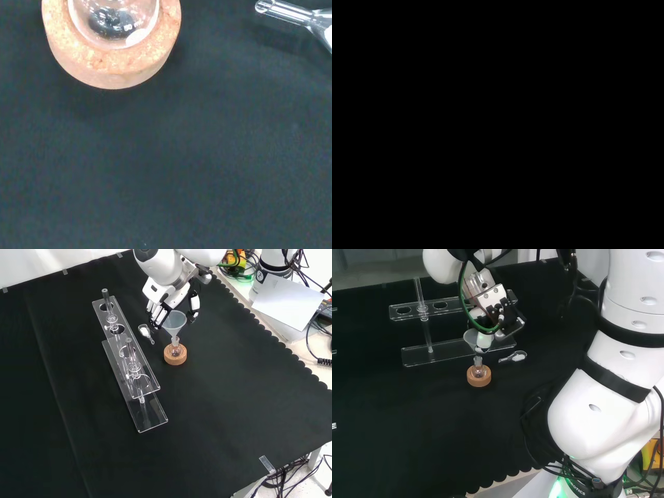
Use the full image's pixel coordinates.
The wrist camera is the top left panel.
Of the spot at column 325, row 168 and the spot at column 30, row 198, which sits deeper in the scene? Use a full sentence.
Between the spot at column 325, row 168 and the spot at column 30, row 198, the object deeper in the scene is the spot at column 325, row 168.

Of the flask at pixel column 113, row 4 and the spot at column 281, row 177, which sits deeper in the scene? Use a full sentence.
Between the flask at pixel column 113, row 4 and the spot at column 281, row 177, the object deeper in the scene is the spot at column 281, row 177.

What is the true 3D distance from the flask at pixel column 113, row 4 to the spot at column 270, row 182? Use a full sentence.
The distance separating the flask at pixel column 113, row 4 and the spot at column 270, row 182 is roughly 141 mm.

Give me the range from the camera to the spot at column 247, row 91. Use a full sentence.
The spot at column 247, row 91 is at a depth of 281 mm.

